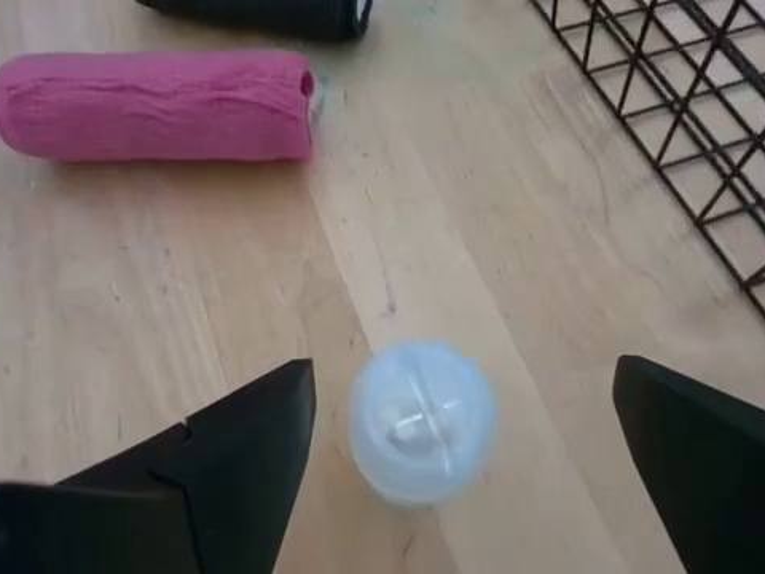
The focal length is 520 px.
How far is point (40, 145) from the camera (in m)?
0.175
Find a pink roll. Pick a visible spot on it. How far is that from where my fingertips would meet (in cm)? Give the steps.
Where the fingertips would meet: at (459, 383), depth ~ 10.9 cm
Pink roll: at (83, 106), depth ~ 16.7 cm
Ahead = object depth - fingertip depth = 16.7 - 10.9 = 5.8 cm
Right of the fingertips ~ -11.7 cm
Down from the fingertips ~ -8.0 cm
Distance = sqrt(ahead**2 + right**2 + down**2) = sqrt(5.8**2 + (-11.7)**2 + (-8.0)**2) = 15.3 cm
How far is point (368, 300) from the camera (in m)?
0.177
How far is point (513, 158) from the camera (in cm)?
20.7
